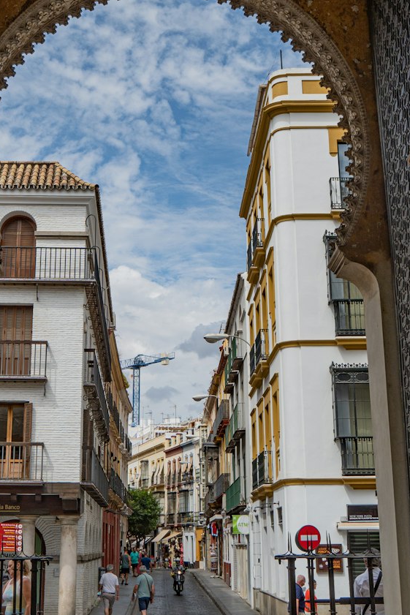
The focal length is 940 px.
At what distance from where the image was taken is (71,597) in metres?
18.5

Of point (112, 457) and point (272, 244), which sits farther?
point (112, 457)

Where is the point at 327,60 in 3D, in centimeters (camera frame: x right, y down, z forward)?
(78, -158, 594)

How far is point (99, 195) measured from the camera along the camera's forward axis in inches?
935

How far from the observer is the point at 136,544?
6769 centimetres

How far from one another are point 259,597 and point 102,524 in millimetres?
8808

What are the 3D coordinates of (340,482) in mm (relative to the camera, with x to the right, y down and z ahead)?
(2369, 3059, 16911)

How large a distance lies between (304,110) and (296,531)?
7872 millimetres

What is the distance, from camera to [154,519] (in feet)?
248

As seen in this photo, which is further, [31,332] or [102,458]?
[102,458]

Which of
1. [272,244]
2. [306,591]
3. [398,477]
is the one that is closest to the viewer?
[398,477]

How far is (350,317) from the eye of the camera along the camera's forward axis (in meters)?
17.5

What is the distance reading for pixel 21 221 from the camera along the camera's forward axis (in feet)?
69.4

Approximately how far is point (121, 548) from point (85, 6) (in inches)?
1836

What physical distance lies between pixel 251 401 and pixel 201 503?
152 feet

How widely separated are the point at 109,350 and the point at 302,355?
18.1 m

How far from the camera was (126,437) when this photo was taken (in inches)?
2045

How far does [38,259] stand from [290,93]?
6685mm

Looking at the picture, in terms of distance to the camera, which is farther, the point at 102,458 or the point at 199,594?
the point at 199,594

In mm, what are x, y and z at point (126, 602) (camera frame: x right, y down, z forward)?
(-2389, 8928, 29055)

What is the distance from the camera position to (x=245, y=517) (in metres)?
26.9

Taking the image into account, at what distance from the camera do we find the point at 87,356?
21534mm

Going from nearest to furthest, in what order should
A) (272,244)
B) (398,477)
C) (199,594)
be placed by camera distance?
(398,477), (272,244), (199,594)
